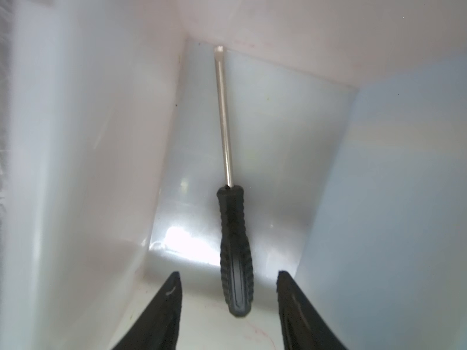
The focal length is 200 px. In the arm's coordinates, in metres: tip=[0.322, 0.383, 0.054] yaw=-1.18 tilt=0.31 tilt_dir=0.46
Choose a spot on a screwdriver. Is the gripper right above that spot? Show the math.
Screwdriver: at (237, 269)
Spot straight below the gripper: (229, 254)
Gap right in the image ≈ 0.005 m
Gap up in the image ≈ -0.009 m
Image right, in the arm's axes = (cos(yaw), sin(yaw)) = (cos(-1.18), sin(-1.18)) = (0.381, -0.925)
Image up, in the arm's axes = (-sin(yaw), cos(yaw)) = (0.925, 0.381)
Move = gap right × image right + gap up × image up = 0.005 × (0.381, -0.925) + (-0.009) × (0.925, 0.381) = (-0.006, -0.008) m
Target = tip + move = (0.322, 0.383) + (-0.006, -0.008) = (0.316, 0.375) m
Length of the move = √((-0.006)² + (-0.008)²) = 0.010 m
Lined up (within 0.02 m)? 0.010 < 0.02, so yes
